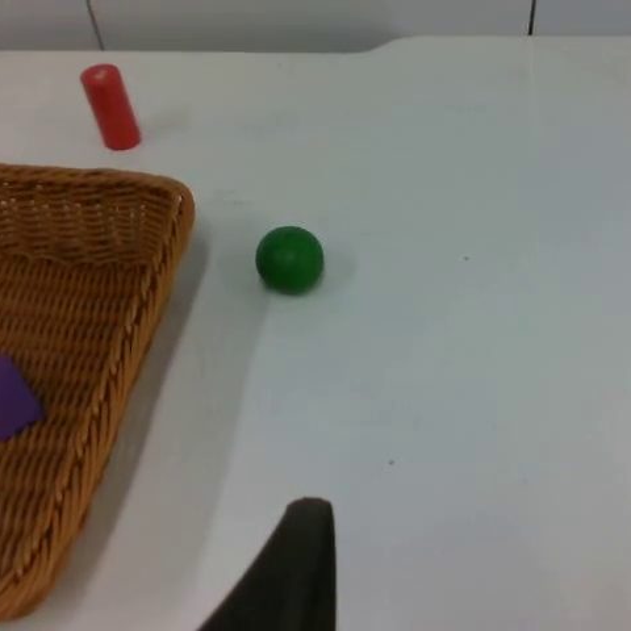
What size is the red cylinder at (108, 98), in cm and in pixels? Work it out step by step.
Real size ≈ 6.4 cm
Edge pixels: (96, 65), (126, 149)
Size in the image = √((126 - 96)² + (149 - 65)²) = 89 px
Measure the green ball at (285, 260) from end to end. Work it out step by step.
Real size ≈ 4.3 cm
Edge pixels: (255, 260), (324, 260)
Size in the image = 324 - 255 = 69 px
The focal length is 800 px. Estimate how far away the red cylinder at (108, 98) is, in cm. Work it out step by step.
Distance from the camera = focal length · real size / size in the image = 800 · 6.4 / 89 = 57.5 cm
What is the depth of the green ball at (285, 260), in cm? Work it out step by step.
Distance from the camera = focal length · real size / size in the image = 800 · 4.3 / 69 = 49.9 cm
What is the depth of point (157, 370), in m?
0.478
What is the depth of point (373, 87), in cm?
67.5
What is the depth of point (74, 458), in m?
0.373
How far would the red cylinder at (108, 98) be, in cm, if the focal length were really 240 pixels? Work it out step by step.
Distance from the camera = focal length · real size / size in the image = 240 · 6.4 / 89 = 17.3 cm
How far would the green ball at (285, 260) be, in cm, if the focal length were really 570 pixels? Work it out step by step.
Distance from the camera = focal length · real size / size in the image = 570 · 4.3 / 69 = 35.5 cm
